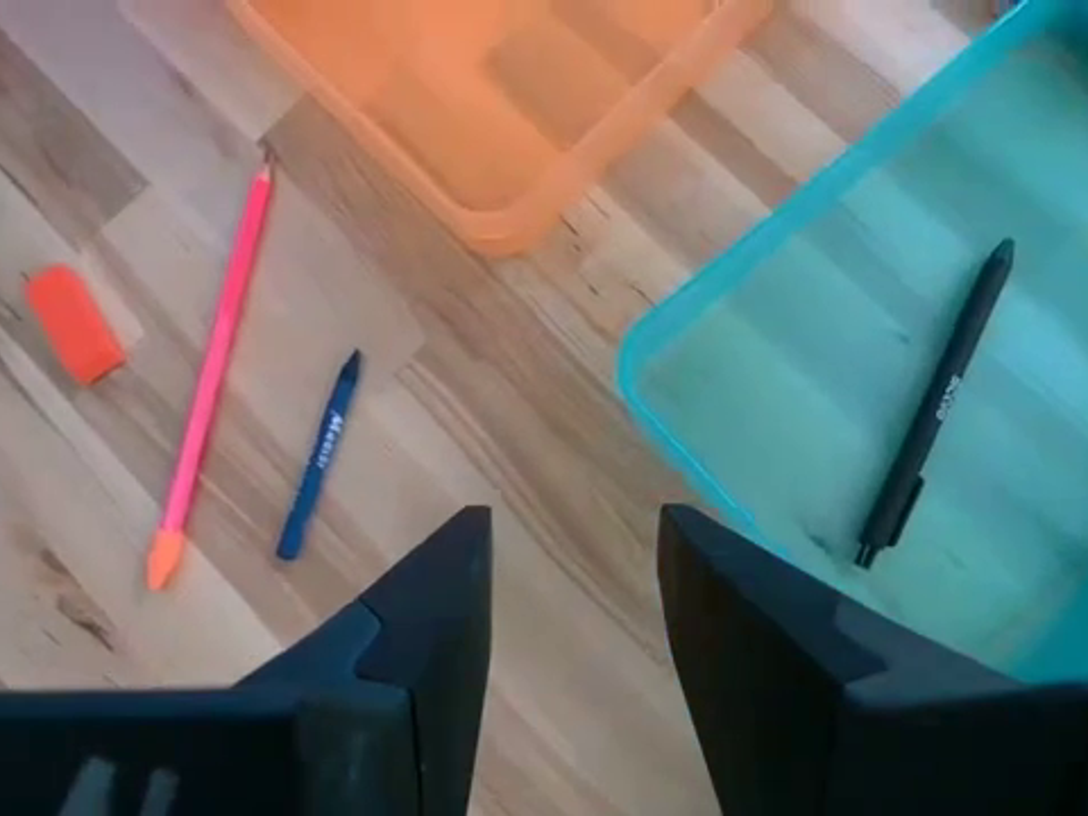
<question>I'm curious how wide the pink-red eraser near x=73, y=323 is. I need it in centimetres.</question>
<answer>Around 2.7 centimetres.</answer>
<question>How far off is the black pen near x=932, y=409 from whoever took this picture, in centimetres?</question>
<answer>Around 28.7 centimetres.</answer>
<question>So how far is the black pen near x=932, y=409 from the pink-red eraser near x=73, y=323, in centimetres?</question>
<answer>Around 35.5 centimetres.</answer>
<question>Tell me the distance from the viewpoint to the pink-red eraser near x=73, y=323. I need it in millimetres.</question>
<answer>Around 311 millimetres.</answer>
